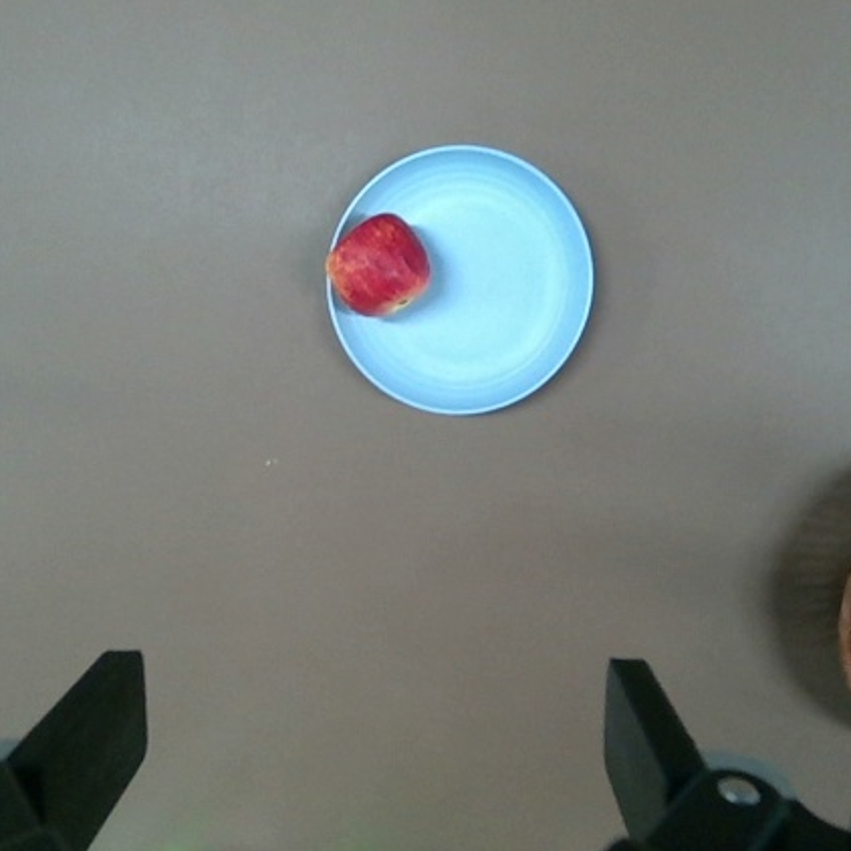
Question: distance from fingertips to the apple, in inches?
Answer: About 16.3 in.

